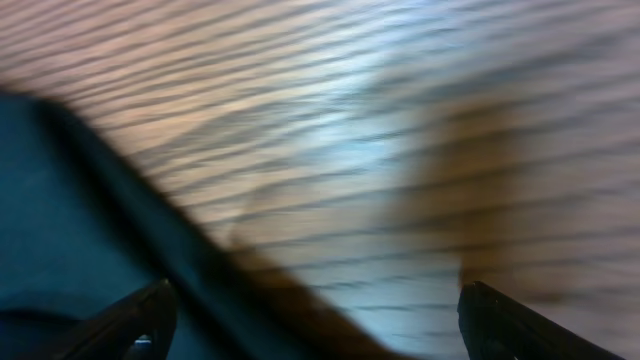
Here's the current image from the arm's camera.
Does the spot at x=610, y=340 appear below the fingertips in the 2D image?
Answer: Yes.
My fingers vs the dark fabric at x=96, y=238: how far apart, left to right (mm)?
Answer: 95 millimeters to the left.
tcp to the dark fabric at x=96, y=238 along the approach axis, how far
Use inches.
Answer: 1.7 inches.
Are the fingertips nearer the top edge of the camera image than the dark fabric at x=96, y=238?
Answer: No.
